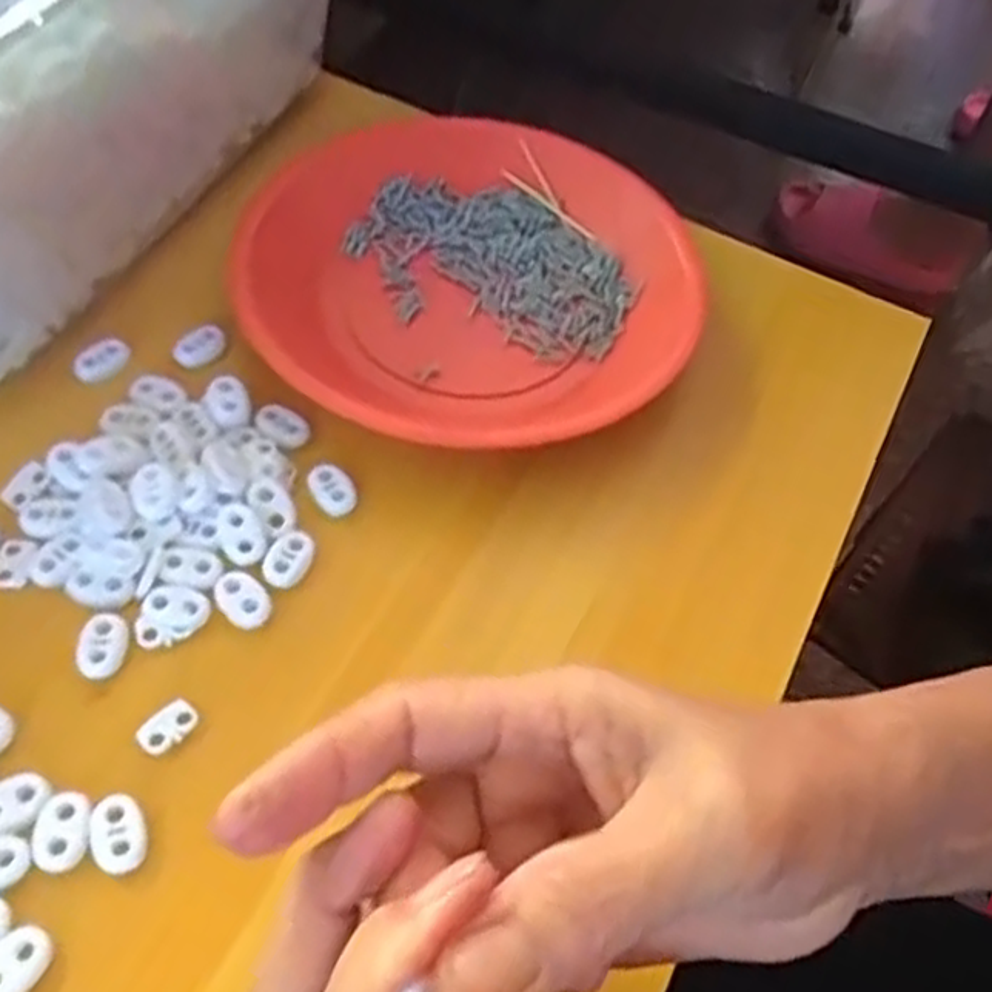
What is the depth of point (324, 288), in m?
0.429
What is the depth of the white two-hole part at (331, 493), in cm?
37.5
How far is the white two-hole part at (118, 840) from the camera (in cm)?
29.6
